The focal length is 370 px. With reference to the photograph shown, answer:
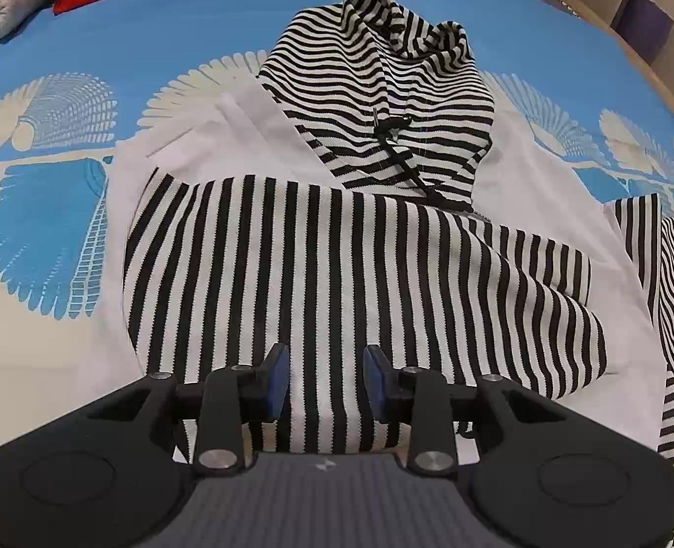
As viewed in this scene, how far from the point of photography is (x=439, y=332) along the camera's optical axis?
0.738 feet

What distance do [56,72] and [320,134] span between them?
376 millimetres

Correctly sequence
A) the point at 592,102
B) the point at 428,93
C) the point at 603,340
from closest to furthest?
the point at 603,340 < the point at 428,93 < the point at 592,102

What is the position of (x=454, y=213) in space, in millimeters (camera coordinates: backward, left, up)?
(-284, -95, 49)

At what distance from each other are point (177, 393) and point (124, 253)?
0.17 meters

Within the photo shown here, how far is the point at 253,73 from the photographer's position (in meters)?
0.34

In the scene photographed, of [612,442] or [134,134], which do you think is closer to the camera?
[612,442]

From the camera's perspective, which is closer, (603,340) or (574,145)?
(603,340)

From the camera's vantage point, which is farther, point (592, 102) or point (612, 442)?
point (592, 102)

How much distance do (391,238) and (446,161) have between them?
0.11 meters

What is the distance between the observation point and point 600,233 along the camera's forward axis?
29.9 centimetres

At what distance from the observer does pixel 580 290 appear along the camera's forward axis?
0.26 metres

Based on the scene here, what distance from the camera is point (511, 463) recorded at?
5.5cm

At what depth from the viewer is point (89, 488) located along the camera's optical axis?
0.04m

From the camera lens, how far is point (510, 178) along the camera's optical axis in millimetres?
313

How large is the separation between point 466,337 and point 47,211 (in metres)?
0.34

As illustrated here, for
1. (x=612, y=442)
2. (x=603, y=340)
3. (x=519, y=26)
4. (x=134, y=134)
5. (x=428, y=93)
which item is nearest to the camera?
(x=612, y=442)

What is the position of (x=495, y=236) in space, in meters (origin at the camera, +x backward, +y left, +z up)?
(-0.266, -0.123, 0.028)

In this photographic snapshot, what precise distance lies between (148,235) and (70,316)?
0.09 m

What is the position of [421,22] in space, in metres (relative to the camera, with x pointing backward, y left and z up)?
(-0.376, -0.108, 0.315)

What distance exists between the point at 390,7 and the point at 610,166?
359 millimetres

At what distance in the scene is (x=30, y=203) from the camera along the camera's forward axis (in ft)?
0.78

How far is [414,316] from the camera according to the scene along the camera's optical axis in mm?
229
